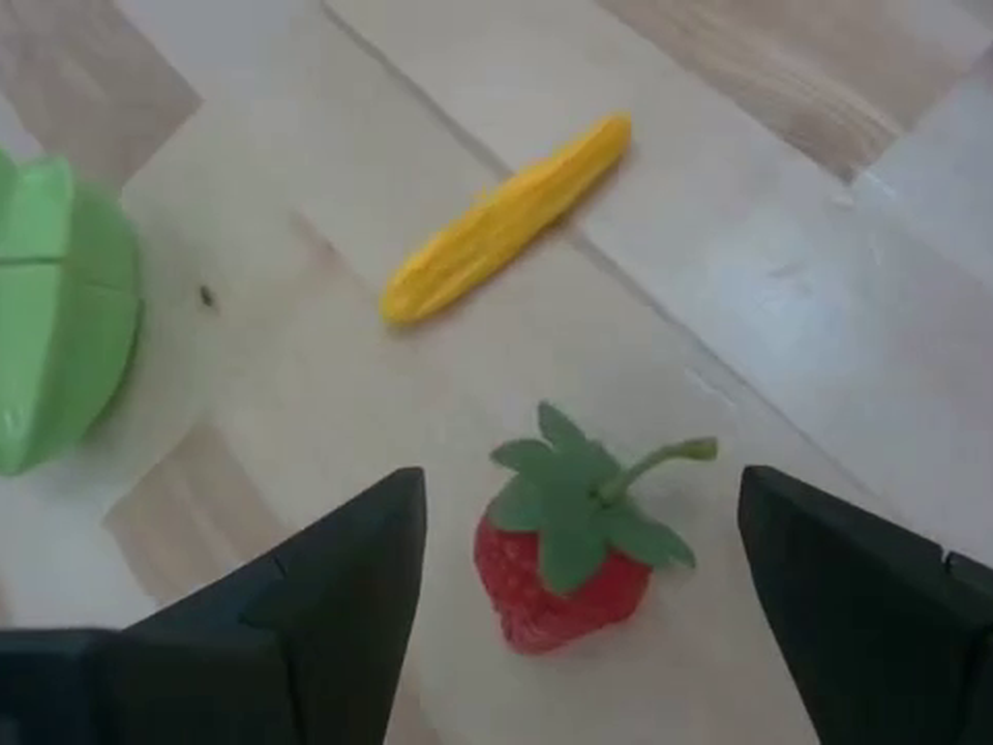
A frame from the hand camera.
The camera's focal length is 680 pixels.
Scanning the photo from top to bottom, which of the yellow banana seen at column 485, row 239 or the red strawberry seen at column 572, row 549 would you reach last?
the red strawberry
If the screen darkens row by row starting at the bottom, which of the red strawberry seen at column 572, row 549 or the yellow banana seen at column 485, row 239 goes dark first?
the red strawberry
